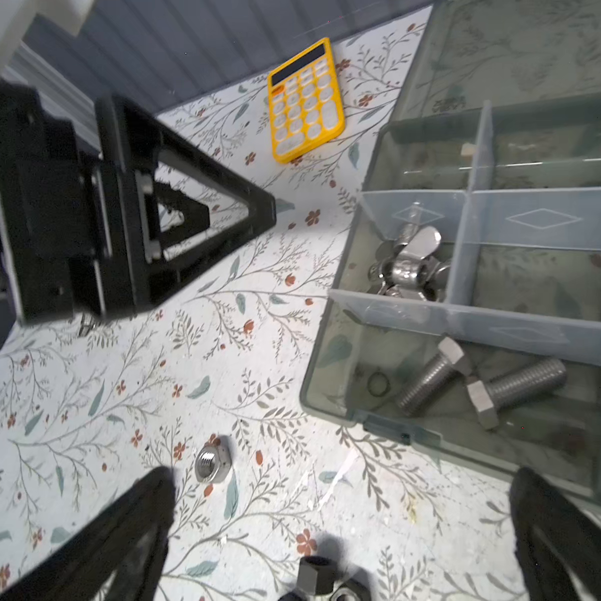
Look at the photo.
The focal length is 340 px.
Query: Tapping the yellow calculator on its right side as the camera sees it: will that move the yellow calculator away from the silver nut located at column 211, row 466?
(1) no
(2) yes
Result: (1) no
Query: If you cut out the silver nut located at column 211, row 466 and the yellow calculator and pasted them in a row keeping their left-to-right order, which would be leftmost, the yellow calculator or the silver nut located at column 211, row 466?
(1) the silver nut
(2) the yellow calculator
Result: (1) the silver nut
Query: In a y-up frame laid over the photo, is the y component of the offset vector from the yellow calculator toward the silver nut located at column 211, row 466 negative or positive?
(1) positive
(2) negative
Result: (2) negative
